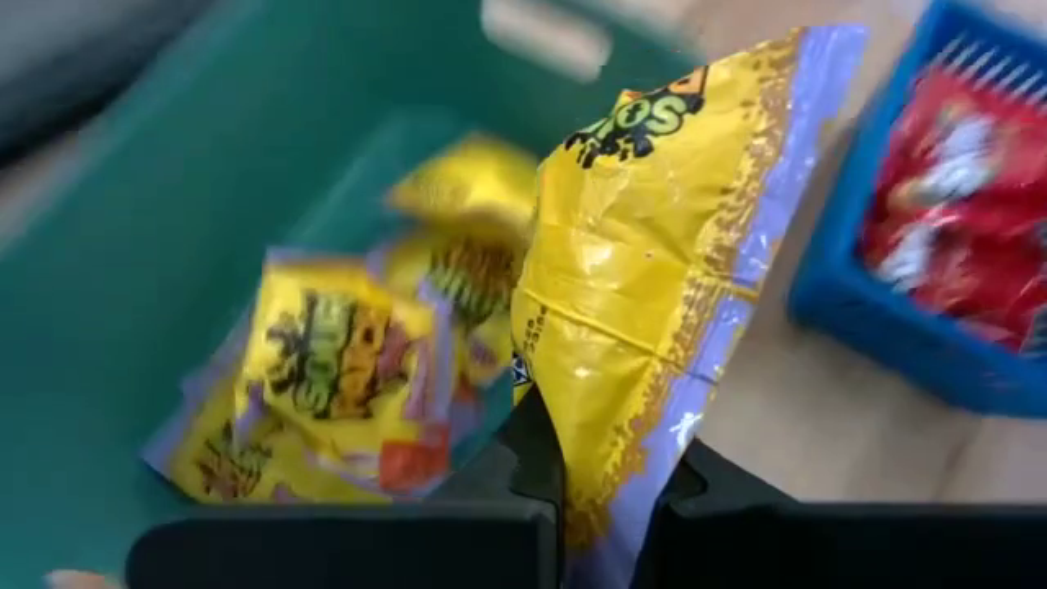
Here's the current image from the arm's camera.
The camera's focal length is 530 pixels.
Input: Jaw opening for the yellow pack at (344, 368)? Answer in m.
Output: Around 0.059 m.
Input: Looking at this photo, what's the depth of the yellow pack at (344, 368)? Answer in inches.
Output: Around 6.0 in.
